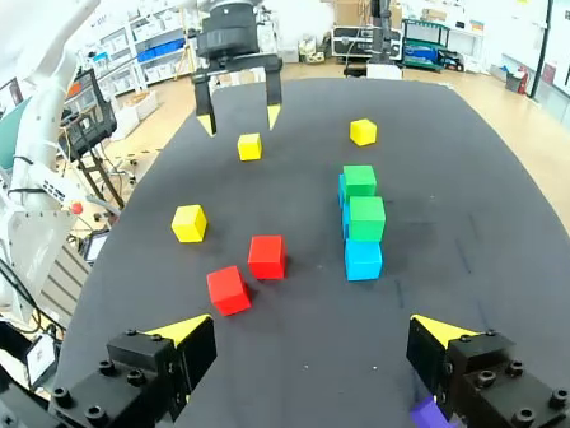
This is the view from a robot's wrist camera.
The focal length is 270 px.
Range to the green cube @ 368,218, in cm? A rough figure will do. 23 centimeters
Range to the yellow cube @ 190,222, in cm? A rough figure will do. 27 centimeters
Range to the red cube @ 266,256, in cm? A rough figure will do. 24 centimeters
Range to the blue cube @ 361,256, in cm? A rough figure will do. 24 centimeters
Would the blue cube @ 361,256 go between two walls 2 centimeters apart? no
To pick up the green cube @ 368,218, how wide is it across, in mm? 31 millimeters
